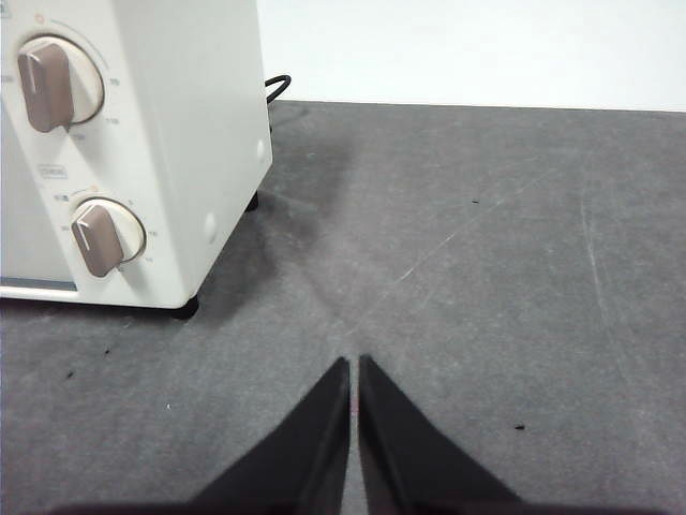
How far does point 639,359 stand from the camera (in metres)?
0.28

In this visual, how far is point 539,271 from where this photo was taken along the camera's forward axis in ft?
1.14

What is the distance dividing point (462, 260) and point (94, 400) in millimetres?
252

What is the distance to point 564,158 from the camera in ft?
1.69

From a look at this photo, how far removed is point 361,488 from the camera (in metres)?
0.21

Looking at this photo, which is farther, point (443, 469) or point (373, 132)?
point (373, 132)

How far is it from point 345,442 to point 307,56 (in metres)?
0.62

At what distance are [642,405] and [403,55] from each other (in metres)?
0.51

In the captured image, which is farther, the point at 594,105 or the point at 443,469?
the point at 594,105

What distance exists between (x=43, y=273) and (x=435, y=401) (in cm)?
22.8

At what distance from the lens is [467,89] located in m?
0.65

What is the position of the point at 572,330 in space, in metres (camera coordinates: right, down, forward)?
(0.136, 0.046, 0.298)

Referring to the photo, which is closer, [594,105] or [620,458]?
[620,458]

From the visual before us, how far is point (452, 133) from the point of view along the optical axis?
0.58 metres

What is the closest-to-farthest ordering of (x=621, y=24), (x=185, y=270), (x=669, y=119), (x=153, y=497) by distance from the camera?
(x=153, y=497) → (x=185, y=270) → (x=621, y=24) → (x=669, y=119)

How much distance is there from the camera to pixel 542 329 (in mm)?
299

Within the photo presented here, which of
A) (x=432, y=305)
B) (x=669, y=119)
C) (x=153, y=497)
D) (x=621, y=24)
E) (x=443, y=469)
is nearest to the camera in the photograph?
(x=443, y=469)

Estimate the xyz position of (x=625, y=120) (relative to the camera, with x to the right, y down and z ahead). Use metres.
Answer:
(0.347, -0.171, 0.616)

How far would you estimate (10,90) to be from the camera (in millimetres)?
210

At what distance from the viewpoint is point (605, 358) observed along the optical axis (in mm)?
279

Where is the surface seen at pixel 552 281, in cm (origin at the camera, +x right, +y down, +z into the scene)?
(14.0, 1.8, 33.9)

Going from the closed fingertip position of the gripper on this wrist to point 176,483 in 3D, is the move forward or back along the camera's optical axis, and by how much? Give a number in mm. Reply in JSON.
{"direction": "forward", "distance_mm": 93}

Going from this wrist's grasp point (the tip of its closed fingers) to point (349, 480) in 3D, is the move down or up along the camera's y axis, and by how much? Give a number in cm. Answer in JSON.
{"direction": "down", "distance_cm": 7.0}

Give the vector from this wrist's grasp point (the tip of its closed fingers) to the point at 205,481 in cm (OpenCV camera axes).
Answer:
(-6.6, 7.1, 9.4)

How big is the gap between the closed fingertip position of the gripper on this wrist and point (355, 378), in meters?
0.15

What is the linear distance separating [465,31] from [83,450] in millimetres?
592

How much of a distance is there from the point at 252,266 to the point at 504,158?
307mm
